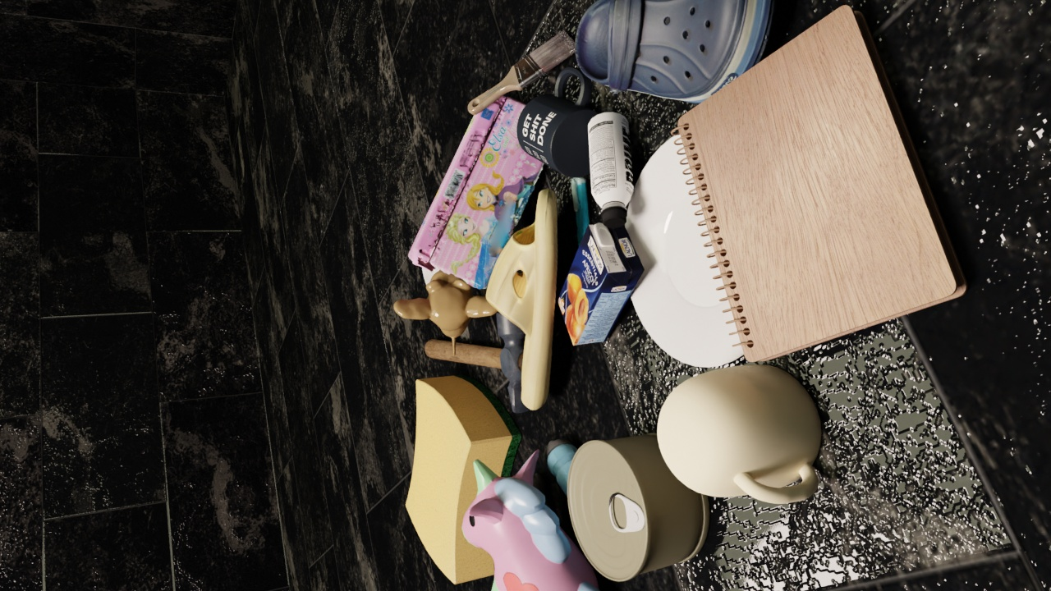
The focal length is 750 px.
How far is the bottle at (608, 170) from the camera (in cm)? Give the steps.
Opposite edges: (607, 112), (616, 228)
Real size: about 11.3 cm
Size in the image = sqrt((616 - 607)^2 + (228 - 112)^2) = 116 px
Depth = focal length * real size / size in the image = 750 * 11.3 / 116 = 73.1 cm
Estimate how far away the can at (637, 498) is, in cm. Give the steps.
Opposite edges: (632, 436), (631, 579)
Real size: about 13.6 cm
Size in the image = sqrt((632 - 631)^2 + (579 - 436)^2) = 143 px
Depth = focal length * real size / size in the image = 750 * 13.6 / 143 = 71.3 cm
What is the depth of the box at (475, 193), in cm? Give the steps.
Opposite edges: (524, 104), (445, 272)
Real size: about 23.0 cm
Size in the image = sqrt((524 - 445)^2 + (272 - 104)^2) = 186 px
Depth = focal length * real size / size in the image = 750 * 23.0 / 186 = 92.7 cm
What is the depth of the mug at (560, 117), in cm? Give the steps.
Opposite edges: (567, 67), (567, 177)
Real size: about 11.6 cm
Size in the image = 177 - 67 = 110 px
Depth = focal length * real size / size in the image = 750 * 11.6 / 110 = 79.1 cm
